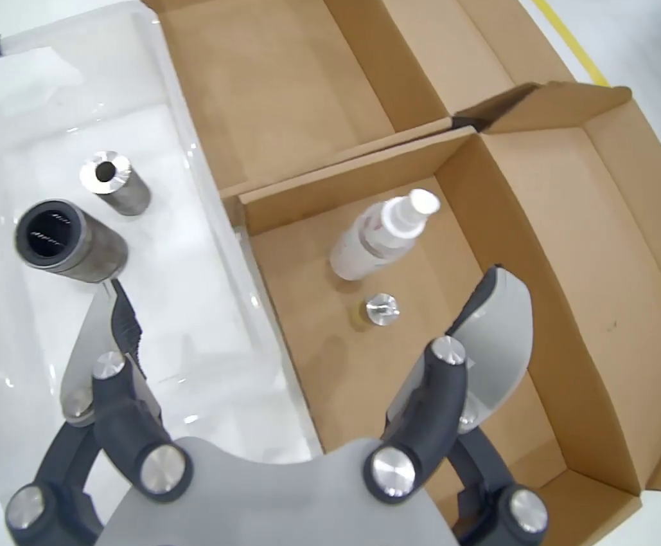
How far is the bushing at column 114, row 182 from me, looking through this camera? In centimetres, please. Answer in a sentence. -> The distance between the lens and the bushing at column 114, row 182 is 21.8 centimetres.
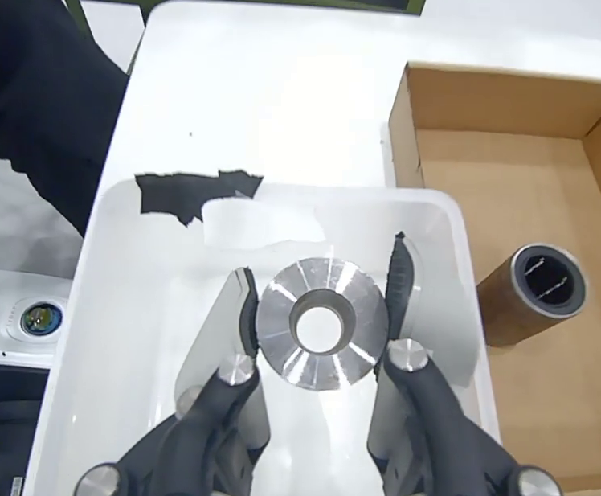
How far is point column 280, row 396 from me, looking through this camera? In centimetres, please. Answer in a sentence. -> The distance between the lens and point column 280, row 396 is 25.5 centimetres.
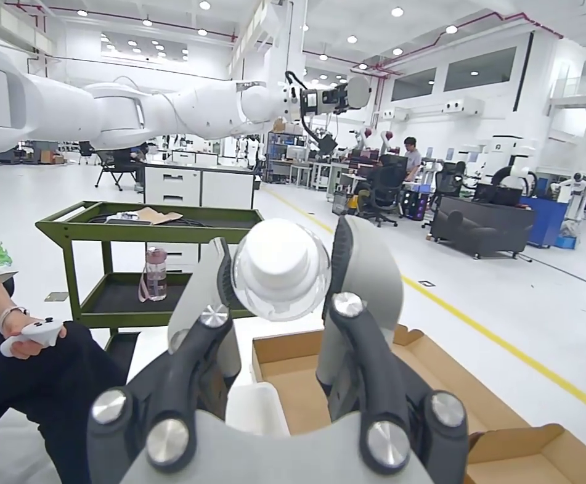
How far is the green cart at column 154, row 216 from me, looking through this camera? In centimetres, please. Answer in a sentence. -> The distance between the lens and the green cart at column 154, row 216 is 113.1 centimetres.
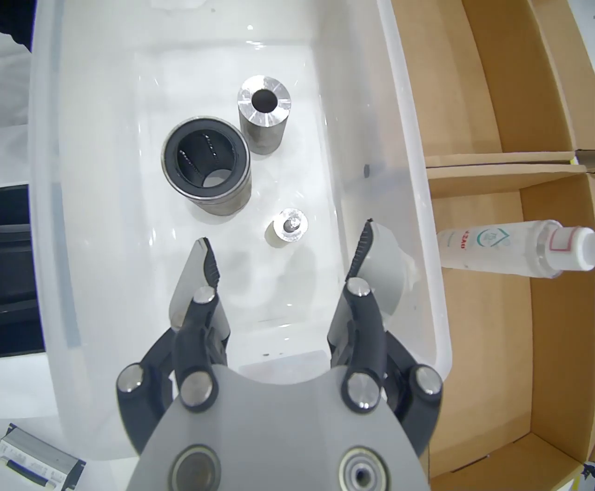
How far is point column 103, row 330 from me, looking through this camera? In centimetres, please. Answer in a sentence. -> The distance between the lens and point column 103, row 330 is 17.6 centimetres.
